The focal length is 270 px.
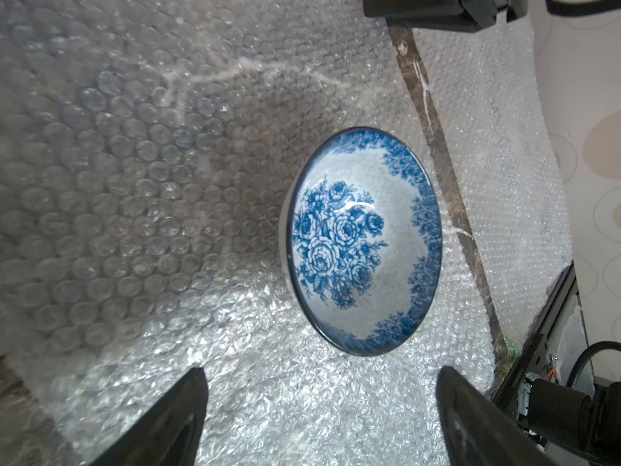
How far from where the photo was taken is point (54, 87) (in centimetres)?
12.3

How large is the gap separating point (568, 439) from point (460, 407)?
371 mm

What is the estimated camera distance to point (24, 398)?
115 mm

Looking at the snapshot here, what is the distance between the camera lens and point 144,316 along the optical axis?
0.452 feet

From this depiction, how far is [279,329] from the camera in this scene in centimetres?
17.7

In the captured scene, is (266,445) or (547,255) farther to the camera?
(547,255)

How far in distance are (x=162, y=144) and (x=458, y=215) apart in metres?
0.29

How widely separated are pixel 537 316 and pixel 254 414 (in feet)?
1.48

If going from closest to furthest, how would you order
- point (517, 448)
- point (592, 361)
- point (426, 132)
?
point (517, 448)
point (426, 132)
point (592, 361)

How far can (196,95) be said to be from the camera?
155 millimetres

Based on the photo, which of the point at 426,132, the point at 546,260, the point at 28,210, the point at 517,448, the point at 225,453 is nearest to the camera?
the point at 517,448

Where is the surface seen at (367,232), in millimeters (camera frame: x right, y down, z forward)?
(42, 0, 198)

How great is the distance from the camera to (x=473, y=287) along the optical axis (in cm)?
30.1

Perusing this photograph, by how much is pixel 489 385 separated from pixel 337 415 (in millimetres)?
235

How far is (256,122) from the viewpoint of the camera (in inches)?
6.83

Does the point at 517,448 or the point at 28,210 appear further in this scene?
the point at 28,210

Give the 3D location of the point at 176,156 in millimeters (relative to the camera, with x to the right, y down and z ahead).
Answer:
(-73, -39, 148)

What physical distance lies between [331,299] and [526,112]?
445 millimetres

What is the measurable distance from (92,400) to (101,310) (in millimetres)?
38

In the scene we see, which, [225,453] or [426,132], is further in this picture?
[426,132]

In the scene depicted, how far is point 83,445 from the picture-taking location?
12.4 cm

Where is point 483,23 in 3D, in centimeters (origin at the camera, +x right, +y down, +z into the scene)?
(12.6, -14.2, 18.8)

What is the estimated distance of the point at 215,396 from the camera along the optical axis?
0.504 ft
